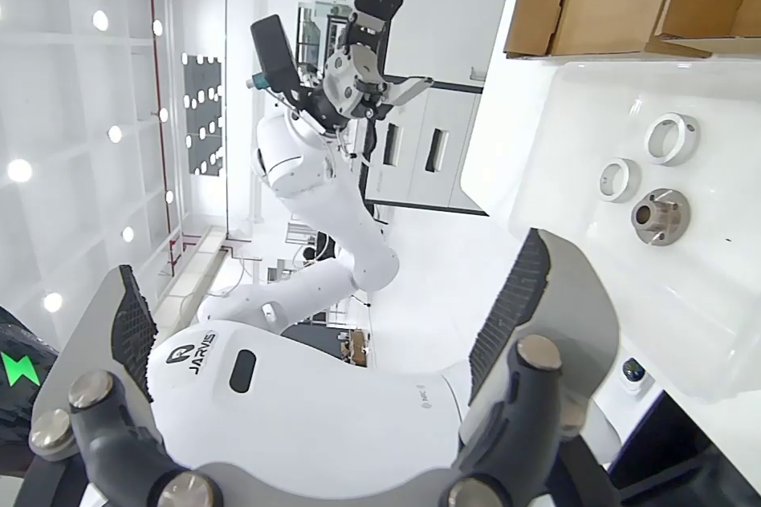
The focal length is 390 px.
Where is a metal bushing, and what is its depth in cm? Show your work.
Location: (660, 218)
Edges: (640, 238), (683, 195)
Size in the image = √((683 − 640)² + (238 − 195)²) = 61 px
True size ≈ 5.4 cm
Depth = focal length × true size / size in the image = 390 × 5.4 / 61 = 34.5 cm
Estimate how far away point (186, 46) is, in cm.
608.4
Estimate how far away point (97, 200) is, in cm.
505.2
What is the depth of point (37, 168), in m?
4.045
